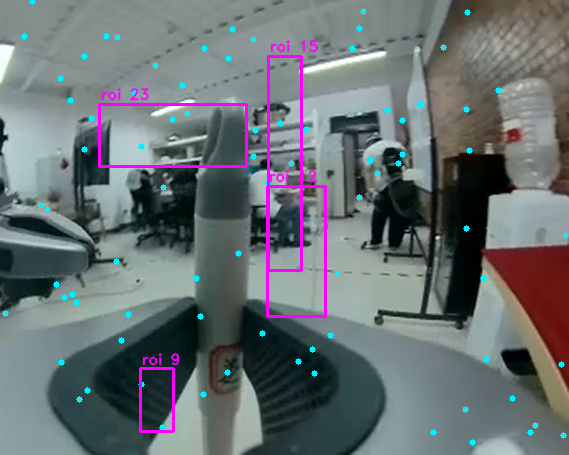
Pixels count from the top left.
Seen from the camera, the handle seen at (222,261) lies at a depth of 0.1 m.
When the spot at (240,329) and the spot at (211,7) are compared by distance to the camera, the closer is the spot at (240,329).
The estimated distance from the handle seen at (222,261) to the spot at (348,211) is 5.2 m.
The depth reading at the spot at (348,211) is 5.1 m.
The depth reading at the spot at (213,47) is 2.6 m.
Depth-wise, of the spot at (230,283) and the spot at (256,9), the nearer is the spot at (230,283).
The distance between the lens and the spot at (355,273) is 2.4 m.
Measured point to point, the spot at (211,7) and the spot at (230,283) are 3.1 m apart.
